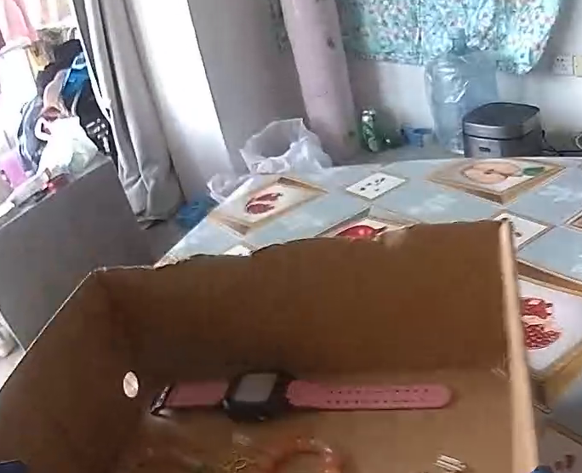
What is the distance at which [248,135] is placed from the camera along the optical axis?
209.9 centimetres

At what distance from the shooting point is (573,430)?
0.263 metres

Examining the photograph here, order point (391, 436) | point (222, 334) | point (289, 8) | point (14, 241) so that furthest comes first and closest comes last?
point (289, 8) > point (14, 241) > point (222, 334) > point (391, 436)

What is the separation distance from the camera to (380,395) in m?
0.331

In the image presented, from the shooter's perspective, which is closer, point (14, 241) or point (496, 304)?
point (496, 304)

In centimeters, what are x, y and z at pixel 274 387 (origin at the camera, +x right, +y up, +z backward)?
(-1.3, -10.3, -35.3)

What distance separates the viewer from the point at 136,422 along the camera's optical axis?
0.387 metres

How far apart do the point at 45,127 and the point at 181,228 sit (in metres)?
0.699

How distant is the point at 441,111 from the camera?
6.590ft

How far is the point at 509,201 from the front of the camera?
539 millimetres

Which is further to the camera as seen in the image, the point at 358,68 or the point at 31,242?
the point at 358,68

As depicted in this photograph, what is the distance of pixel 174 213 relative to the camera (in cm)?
214.5

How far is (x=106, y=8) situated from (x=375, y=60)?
3.749ft

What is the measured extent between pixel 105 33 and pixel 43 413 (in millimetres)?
1848

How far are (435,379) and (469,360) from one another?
0.088ft

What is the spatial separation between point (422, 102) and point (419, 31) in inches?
12.73

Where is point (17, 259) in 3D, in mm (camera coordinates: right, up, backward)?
(-868, -20, -1502)

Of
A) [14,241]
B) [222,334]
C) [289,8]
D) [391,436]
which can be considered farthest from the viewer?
[289,8]

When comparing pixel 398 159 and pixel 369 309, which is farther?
pixel 398 159

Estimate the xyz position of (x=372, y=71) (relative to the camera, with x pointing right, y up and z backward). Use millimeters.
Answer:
(322, 741, -2233)

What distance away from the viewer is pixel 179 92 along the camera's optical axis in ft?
6.433

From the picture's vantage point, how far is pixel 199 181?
2127 mm

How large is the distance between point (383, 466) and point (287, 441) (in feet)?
0.218
